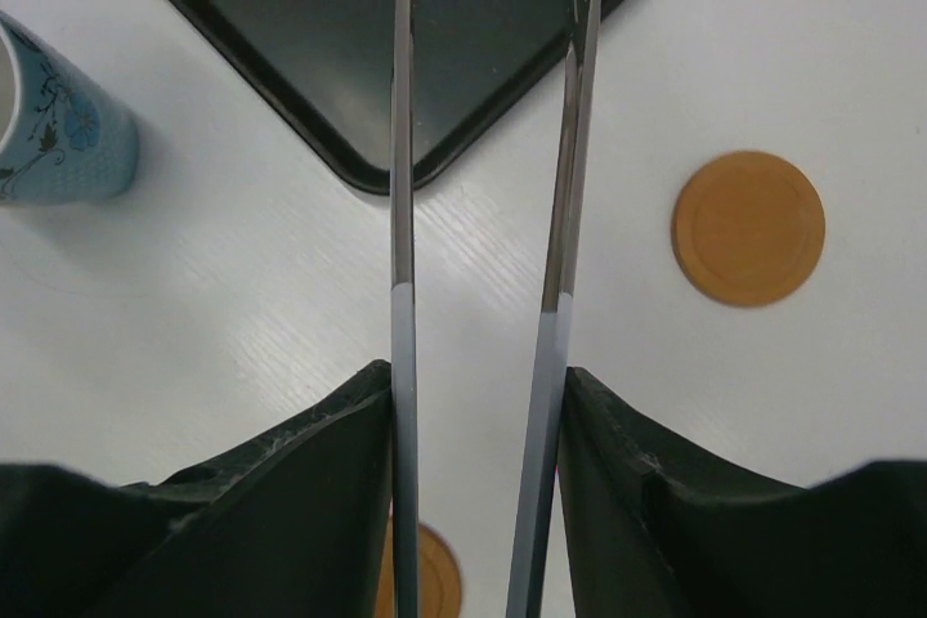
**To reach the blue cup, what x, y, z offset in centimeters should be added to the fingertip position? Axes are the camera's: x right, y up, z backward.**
[-17.2, 8.5, -6.6]

